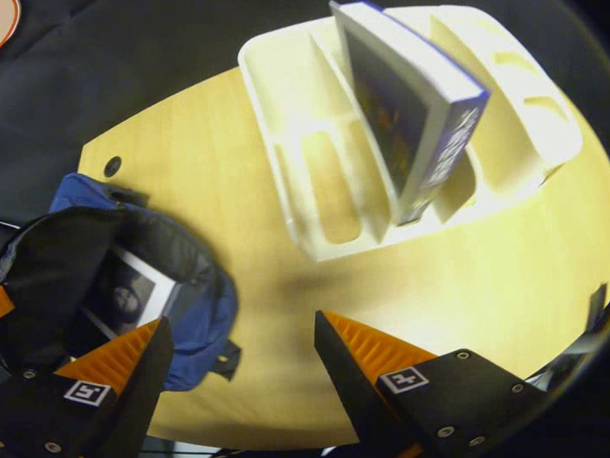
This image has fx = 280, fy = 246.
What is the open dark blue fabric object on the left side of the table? A bag
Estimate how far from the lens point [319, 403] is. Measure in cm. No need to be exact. 29
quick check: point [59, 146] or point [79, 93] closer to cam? point [79, 93]
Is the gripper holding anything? No, the gripper is open and isn't holding anything.
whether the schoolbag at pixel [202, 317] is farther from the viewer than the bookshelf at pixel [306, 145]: No
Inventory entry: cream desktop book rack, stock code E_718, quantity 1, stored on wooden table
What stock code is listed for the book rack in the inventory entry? E_718
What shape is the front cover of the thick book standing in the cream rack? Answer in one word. Rectangular
